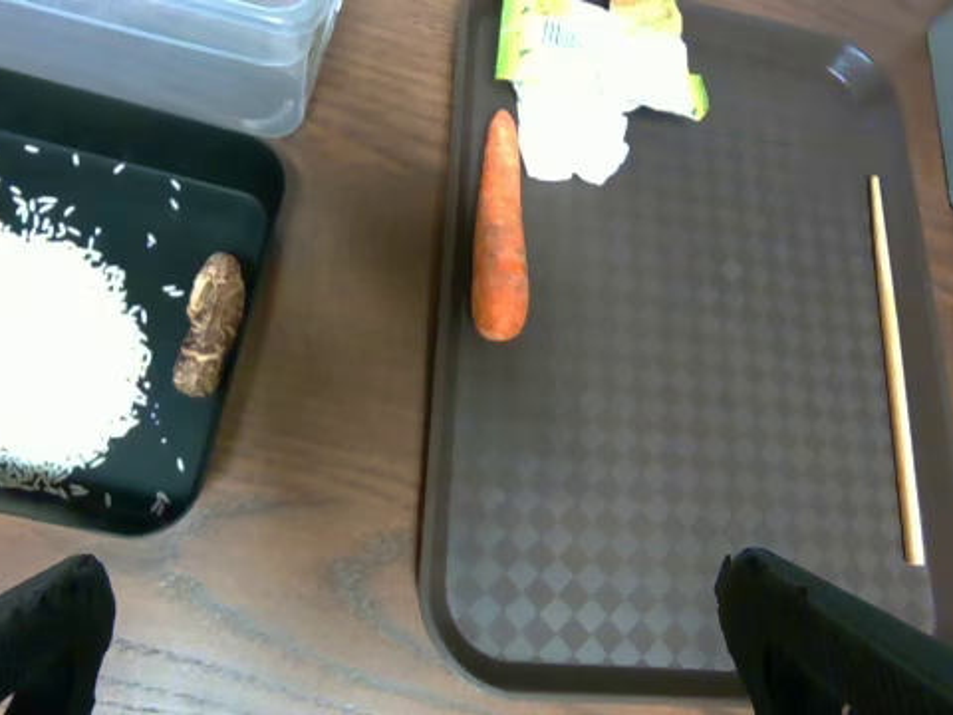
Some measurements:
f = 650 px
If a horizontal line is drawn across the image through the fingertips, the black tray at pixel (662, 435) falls above it.
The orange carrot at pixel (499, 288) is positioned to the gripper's right.
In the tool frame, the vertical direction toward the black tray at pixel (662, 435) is down.
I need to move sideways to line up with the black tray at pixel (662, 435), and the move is 5.1 inches right.
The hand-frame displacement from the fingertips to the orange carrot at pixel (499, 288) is 1.6 inches right, 1.4 inches down and 9.0 inches forward.
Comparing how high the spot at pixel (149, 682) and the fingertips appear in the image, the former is lower.
